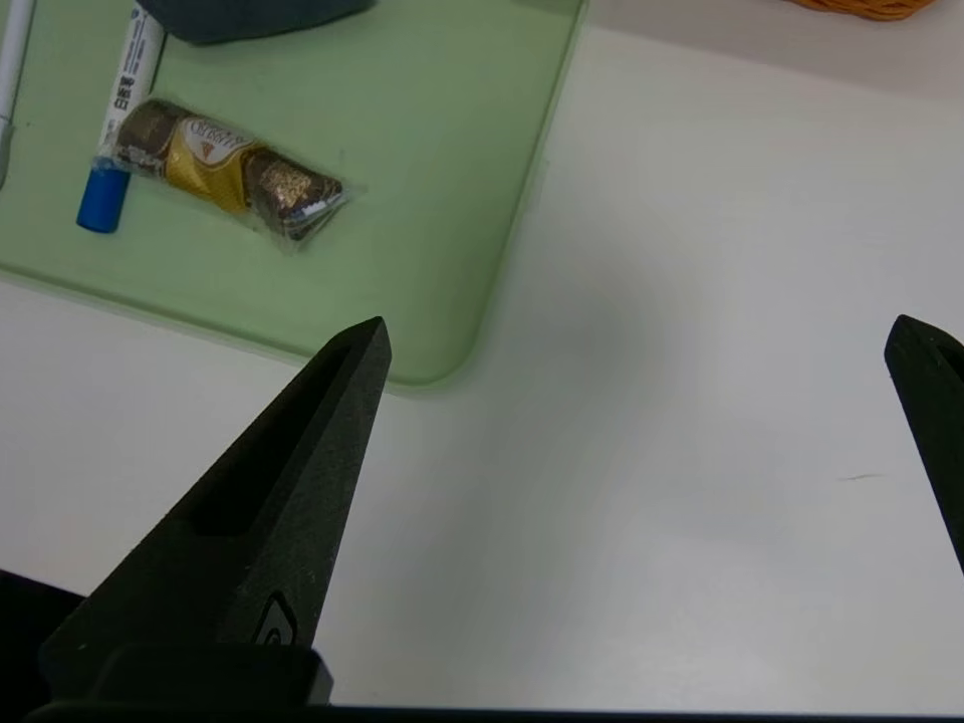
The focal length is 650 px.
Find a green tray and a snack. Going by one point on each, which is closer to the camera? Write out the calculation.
Green tray: at (402, 93), depth ≈ 36.1 cm
Snack: at (175, 144), depth ≈ 32.4 cm
Comparison: 32.4 < 36.1
Closer: snack
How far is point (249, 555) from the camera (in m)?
0.07
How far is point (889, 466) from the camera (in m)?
0.32
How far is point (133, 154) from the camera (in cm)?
32.6
